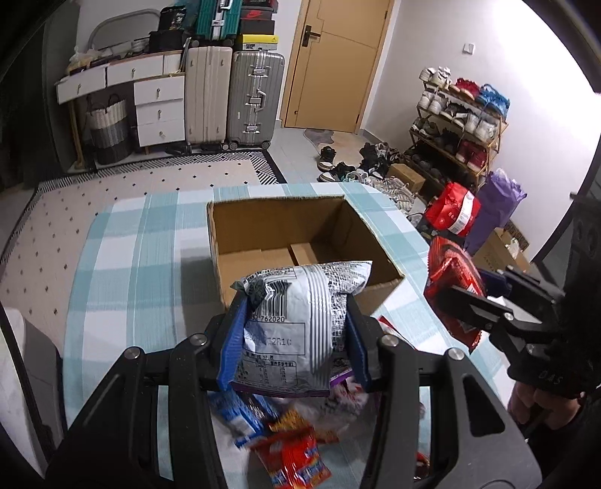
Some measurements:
Q: How long would a straight line from point (479, 173) to point (273, 373) be (millimeters)? Reply in plain English.
A: Estimated: 1645 millimeters.
Q: Less than 200 millimeters from the camera: is that where point (157, 310) is?
A: no
Q: nearer the camera? point (273, 373) or point (375, 97)
Reply in plain English.
A: Point (273, 373) is nearer the lens.
Q: How far from the camera would you say point (479, 173) is (millimeters)? Reply in plain English.
A: 1109 millimeters.
Q: Measure the straight-line distance from point (184, 70) to point (375, 97). (in millimeters) Reply in plain English.
A: Around 2010 millimeters.
Q: How far off is point (257, 162) from whoever took this picture (millimeters)? Reply in plain English.
A: Maybe 1498 millimeters.
Q: Let me know whether point (184, 70) is farther from the camera than 600 millimeters.
A: yes
Q: Guess how far point (316, 101) is from the lens. (in millimeters) Reply in plain English.
A: It's 2028 millimeters away.
